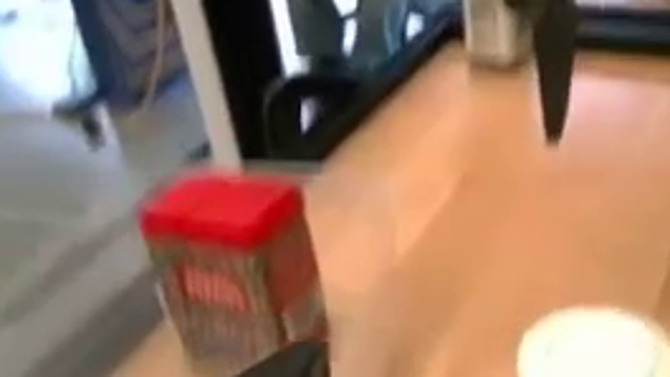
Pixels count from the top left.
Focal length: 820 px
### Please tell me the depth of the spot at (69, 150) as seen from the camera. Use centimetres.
280.7

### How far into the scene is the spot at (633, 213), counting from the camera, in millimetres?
455

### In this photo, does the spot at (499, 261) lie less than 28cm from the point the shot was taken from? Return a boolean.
false

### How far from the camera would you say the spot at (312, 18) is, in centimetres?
273.6

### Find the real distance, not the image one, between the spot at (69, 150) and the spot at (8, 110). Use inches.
19.7

